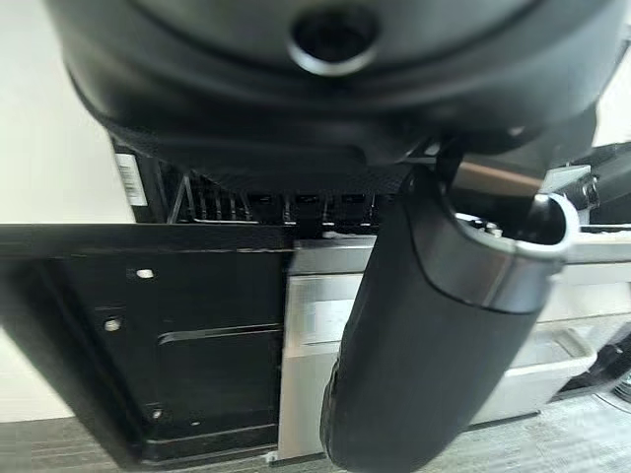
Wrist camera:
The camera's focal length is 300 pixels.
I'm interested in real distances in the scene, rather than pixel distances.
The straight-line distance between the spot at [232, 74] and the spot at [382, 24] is 22 millimeters.
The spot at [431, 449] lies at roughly 87 millimeters from the camera.
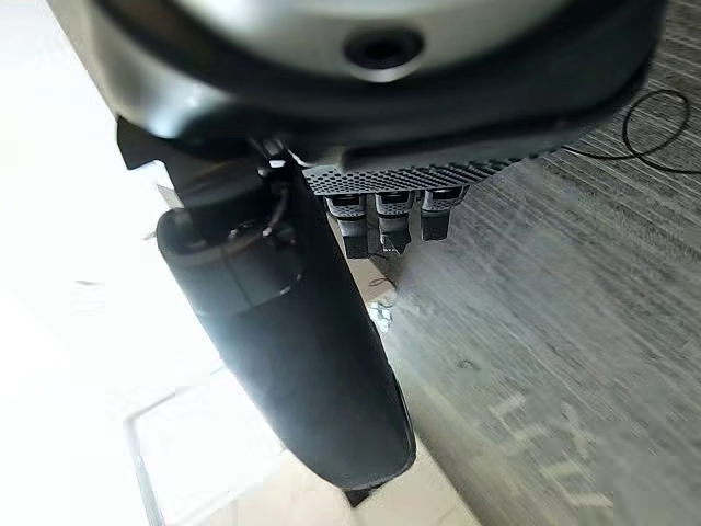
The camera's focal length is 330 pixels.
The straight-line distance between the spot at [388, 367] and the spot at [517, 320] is 1222 millimeters.
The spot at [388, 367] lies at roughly 95 millimeters from the camera.
